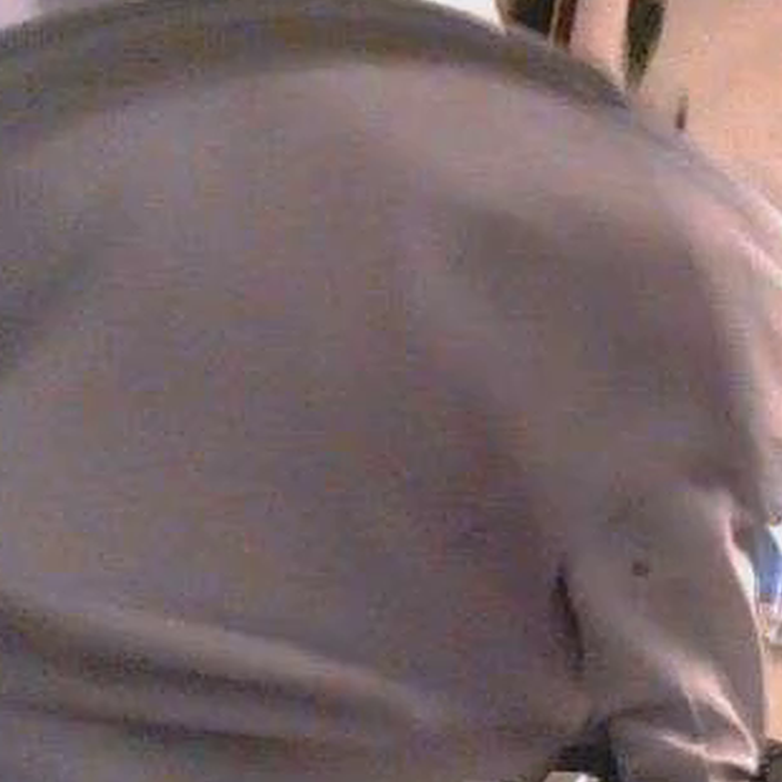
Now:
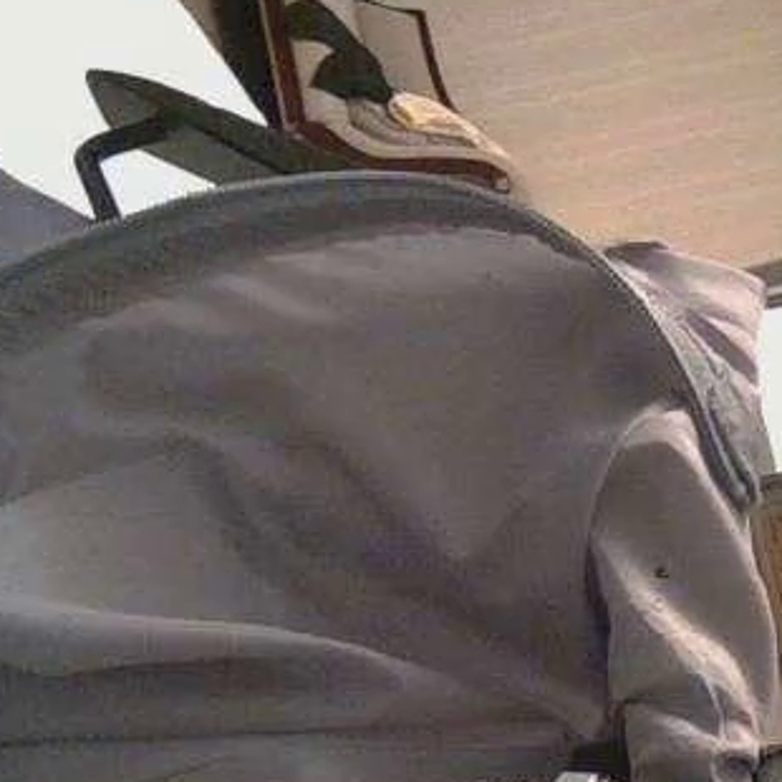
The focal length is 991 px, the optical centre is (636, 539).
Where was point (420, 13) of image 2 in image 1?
[680, 120]
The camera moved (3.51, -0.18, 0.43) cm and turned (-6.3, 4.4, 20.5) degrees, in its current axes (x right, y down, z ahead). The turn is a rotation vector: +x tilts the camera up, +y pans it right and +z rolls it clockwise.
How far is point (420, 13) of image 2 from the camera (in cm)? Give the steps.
In image 1: (680, 120)
Lens distortion: small
Corrected for the turn = (680, 120) rotated by (6.3, -4.4, -20.5) degrees = (427, 10)
Parallax in x = 427 - 420 = 7 px, too small to triangulate
Depth by eye ≈ 386.6 cm
